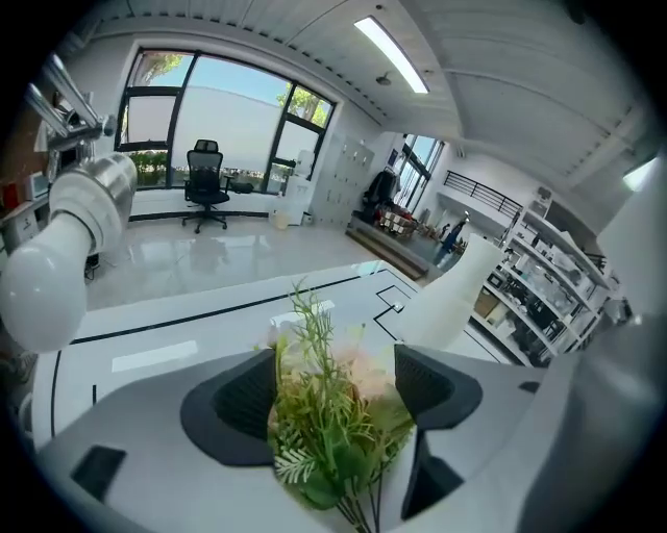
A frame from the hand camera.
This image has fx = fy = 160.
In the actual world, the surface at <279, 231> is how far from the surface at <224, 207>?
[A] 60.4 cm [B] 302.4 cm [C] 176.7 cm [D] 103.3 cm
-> D
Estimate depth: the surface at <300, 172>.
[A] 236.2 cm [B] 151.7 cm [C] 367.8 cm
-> A
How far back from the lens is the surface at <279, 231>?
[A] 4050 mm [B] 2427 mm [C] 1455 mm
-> B
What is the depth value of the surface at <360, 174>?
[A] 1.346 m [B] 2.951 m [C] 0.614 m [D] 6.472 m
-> B
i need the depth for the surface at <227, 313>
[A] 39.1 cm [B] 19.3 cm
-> B
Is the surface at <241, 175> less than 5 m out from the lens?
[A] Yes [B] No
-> A
